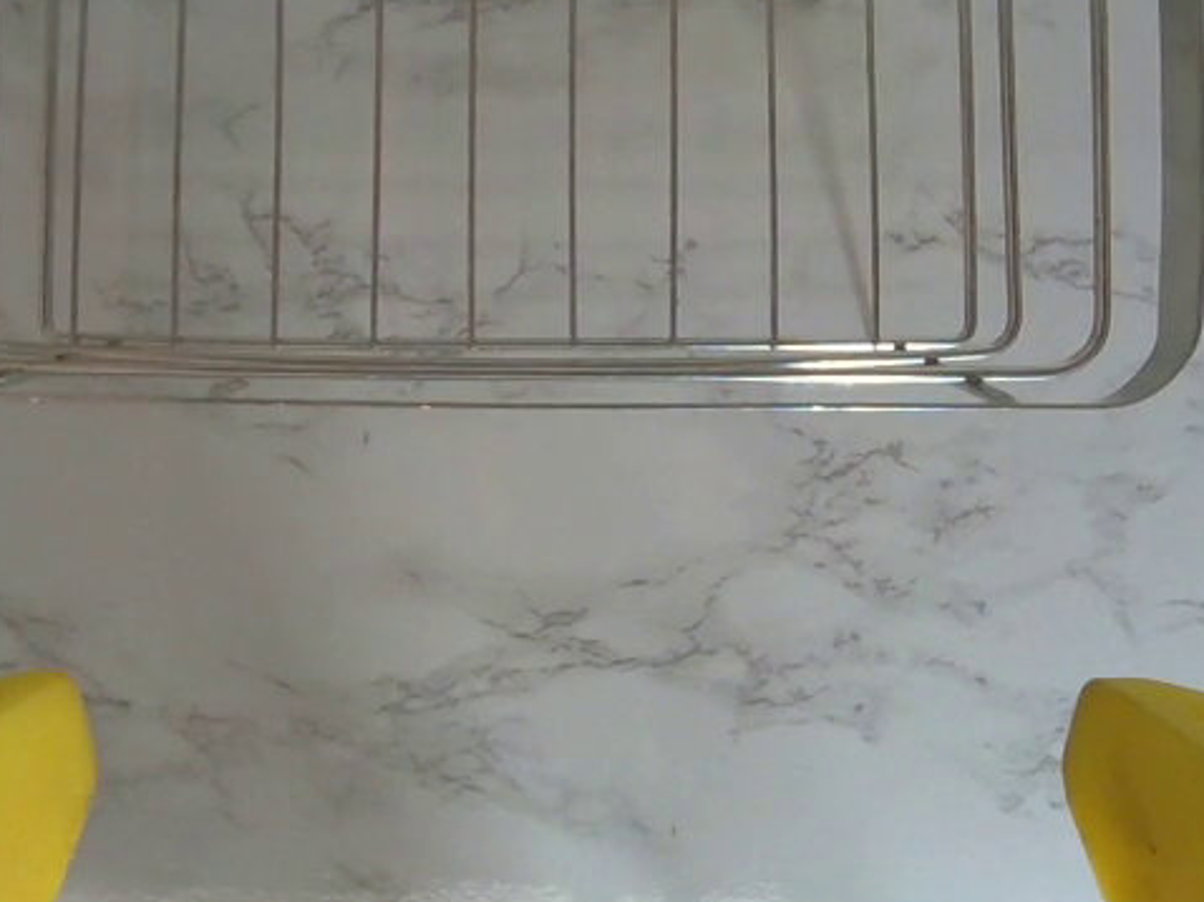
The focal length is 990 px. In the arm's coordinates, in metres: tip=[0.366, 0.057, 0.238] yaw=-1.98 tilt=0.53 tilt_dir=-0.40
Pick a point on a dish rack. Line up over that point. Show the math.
Dish rack: at (222, 71)
Going straight down, the gripper lands at: (583, 523)
Offset right in the image ≈ -0.120 m
Offset up in the image ≈ 0.148 m
Image right, in the arm's axes = (cos(yaw), sin(yaw)) = (cos(-1.98), sin(-1.98)) = (-0.398, -0.917)
Image up, in the arm's axes = (-sin(yaw), cos(yaw)) = (0.917, -0.398)
Move = offset right × image right + offset up × image up = -0.120 × (-0.398, -0.917) + 0.148 × (0.917, -0.398) = (0.183, 0.051) m
New position = tip + move = (0.366, 0.057) + (0.183, 0.051) = (0.549, 0.108) m
Distance to move = √(0.183² + 0.051²) = 0.190 m
Lined up before moving (within 0.02 m)? 0.190 ≥ 0.02, so no
